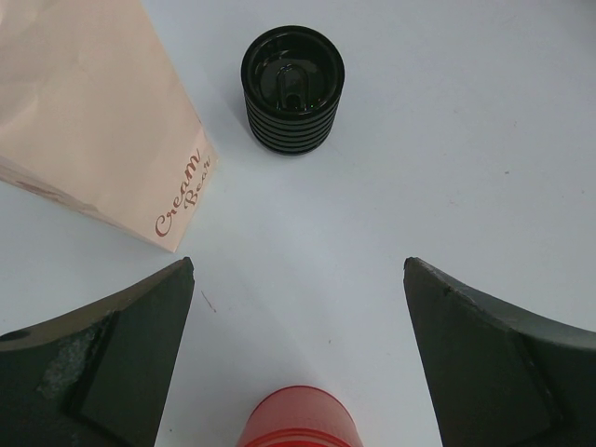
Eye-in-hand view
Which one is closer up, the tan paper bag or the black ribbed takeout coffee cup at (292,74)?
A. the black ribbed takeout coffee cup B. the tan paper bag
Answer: B.
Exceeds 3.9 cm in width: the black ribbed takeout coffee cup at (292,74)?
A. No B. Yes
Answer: B.
